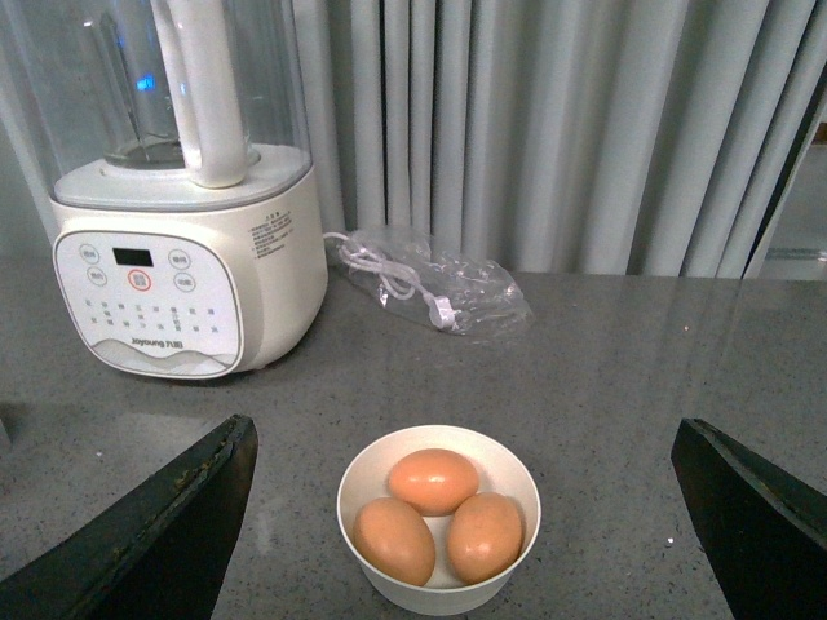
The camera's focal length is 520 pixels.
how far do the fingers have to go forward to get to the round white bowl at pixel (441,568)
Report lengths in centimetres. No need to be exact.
11 centimetres.
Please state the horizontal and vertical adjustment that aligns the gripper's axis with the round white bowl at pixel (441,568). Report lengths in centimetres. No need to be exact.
Right: 1 centimetre, down: 21 centimetres.
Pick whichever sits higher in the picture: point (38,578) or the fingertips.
The fingertips are higher in the picture.
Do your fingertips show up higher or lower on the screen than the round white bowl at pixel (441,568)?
The fingertips are higher in the image.
